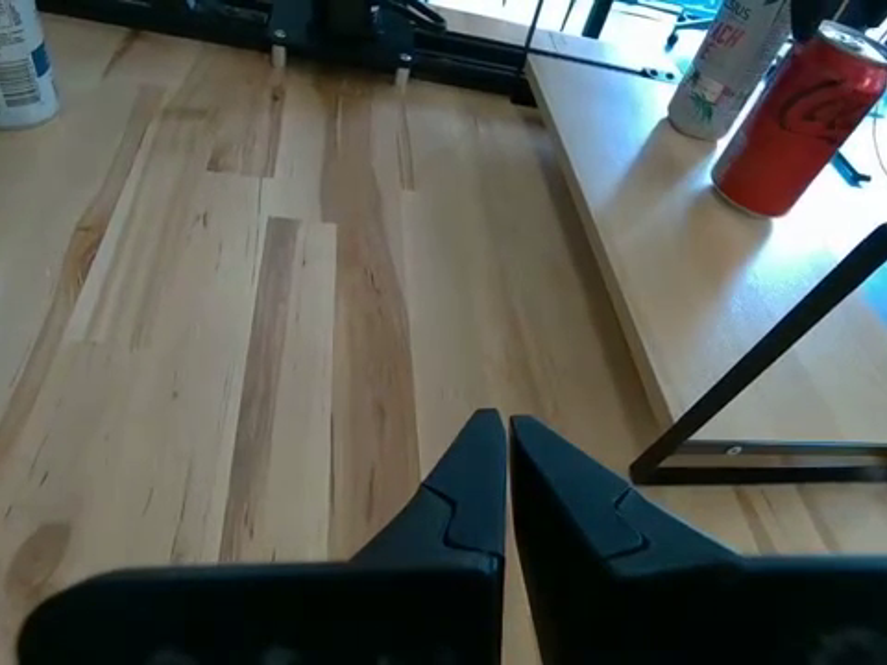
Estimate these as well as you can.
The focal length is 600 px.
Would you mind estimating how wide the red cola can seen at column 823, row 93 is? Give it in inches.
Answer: about 2.5 inches
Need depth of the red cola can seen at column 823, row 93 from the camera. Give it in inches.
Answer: about 15.3 inches
